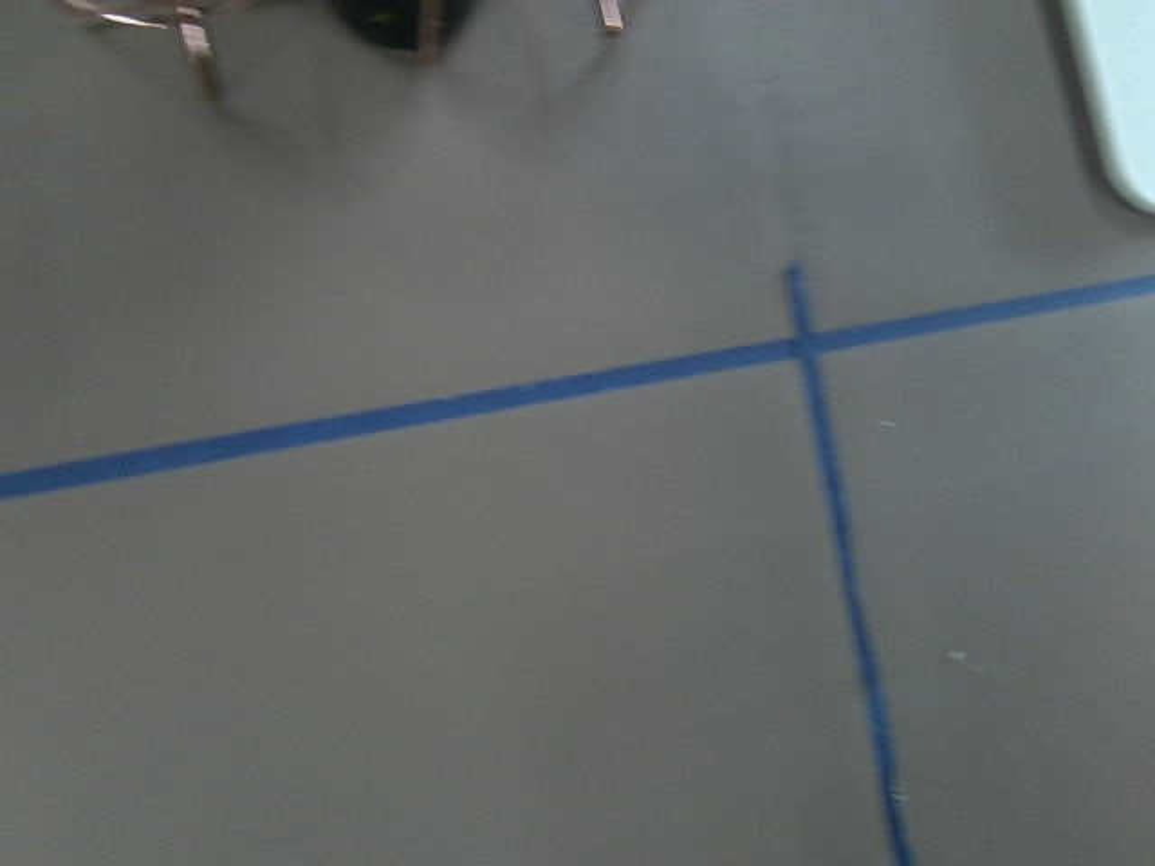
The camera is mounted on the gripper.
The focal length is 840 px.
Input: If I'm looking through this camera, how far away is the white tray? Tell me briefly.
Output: The scene depth at the white tray is 17.7 inches.
